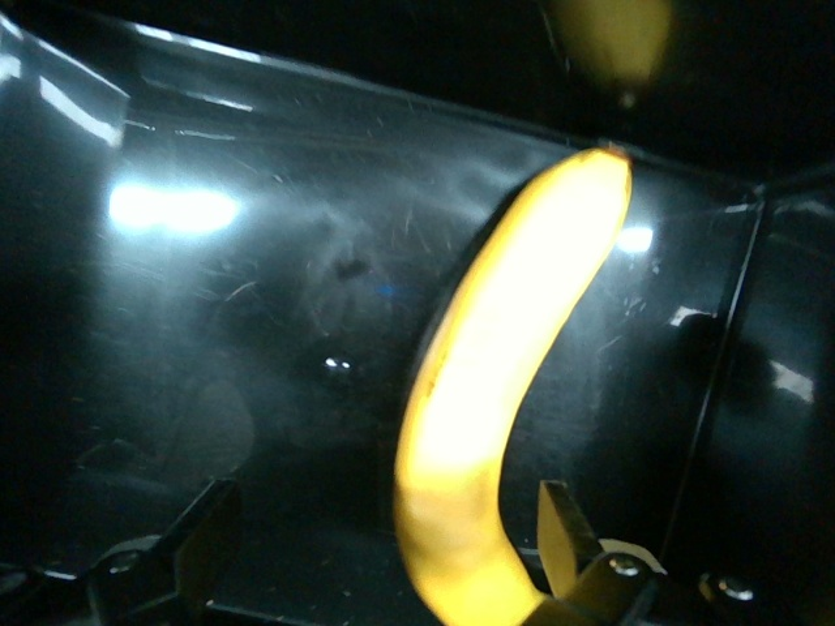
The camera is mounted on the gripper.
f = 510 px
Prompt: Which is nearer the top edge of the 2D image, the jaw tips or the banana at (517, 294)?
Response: The banana at (517, 294) is closer to the top edge than the jaw tips.

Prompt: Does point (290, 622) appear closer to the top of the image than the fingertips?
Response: No.

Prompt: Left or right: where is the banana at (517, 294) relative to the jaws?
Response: Right for the banana at (517, 294).

